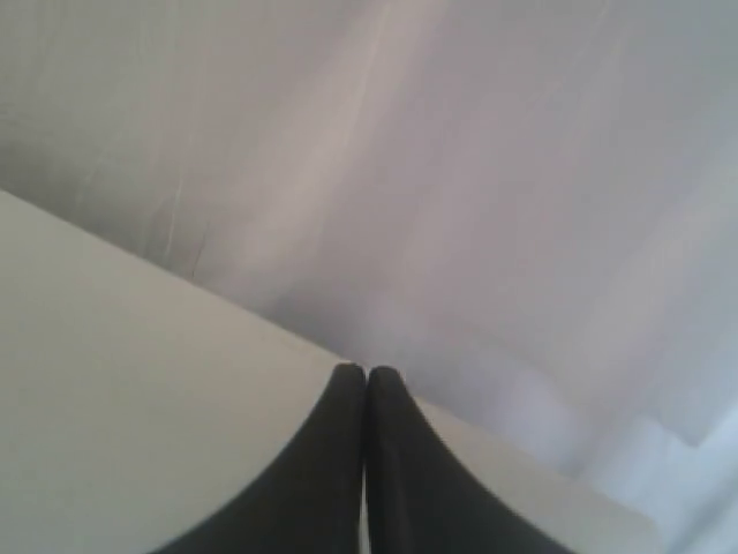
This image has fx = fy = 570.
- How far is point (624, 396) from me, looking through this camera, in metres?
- Approx. 0.613 metres.
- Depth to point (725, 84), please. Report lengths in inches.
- Approx. 18.8 inches.
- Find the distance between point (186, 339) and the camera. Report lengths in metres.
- Approx. 0.630 metres.
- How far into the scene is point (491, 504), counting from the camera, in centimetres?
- Approx. 7.1 centimetres.
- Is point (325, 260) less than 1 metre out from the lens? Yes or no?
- Yes.
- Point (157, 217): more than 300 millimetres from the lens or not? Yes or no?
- Yes.
